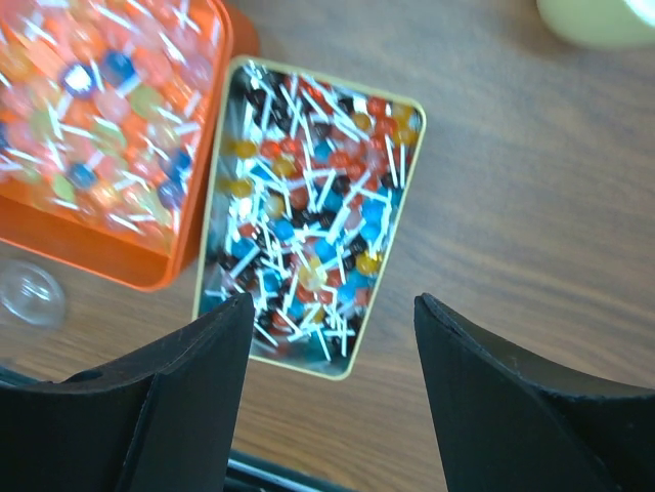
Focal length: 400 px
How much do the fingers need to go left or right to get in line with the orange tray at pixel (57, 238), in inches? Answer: Looks like 7.8in to the left.
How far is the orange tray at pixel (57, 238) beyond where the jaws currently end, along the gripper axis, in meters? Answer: Around 0.107m forward.
